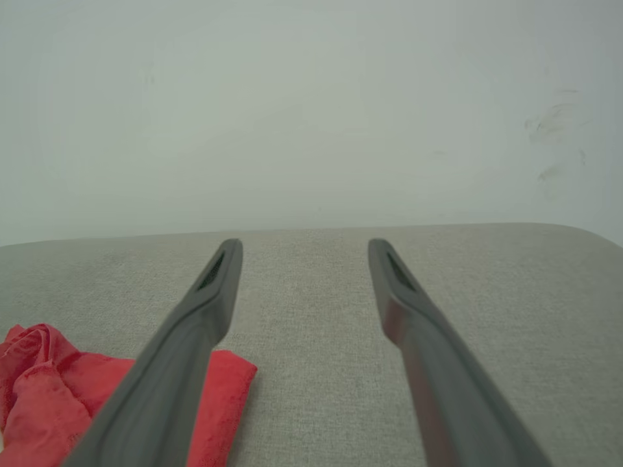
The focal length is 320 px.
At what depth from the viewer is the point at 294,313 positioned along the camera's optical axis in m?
0.31

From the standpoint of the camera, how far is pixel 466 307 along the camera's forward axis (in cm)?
30.4

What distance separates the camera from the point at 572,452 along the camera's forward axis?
7.50 inches

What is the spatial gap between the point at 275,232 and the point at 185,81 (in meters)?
0.36

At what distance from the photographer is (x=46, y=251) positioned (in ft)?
1.71

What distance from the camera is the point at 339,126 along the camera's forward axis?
0.60 meters

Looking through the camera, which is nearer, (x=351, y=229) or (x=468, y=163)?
(x=351, y=229)

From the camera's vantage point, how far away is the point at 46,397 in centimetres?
19.4

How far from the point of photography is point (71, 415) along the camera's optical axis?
0.615 feet

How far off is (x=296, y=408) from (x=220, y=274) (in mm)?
179

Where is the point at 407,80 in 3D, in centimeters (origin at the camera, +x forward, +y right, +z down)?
(55.5, 16.9, -26.9)

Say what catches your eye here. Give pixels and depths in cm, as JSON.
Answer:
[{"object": "garment", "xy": [36, 375], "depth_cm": 20.8}]

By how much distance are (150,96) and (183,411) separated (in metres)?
0.70

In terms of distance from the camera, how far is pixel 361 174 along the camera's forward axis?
0.64 m

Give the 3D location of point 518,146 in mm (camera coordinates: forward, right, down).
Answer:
(580, 378, -160)

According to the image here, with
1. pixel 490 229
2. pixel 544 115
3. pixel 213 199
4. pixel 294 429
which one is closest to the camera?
pixel 294 429

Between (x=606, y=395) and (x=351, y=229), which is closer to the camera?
(x=606, y=395)

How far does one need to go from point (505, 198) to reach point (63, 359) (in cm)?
71.3
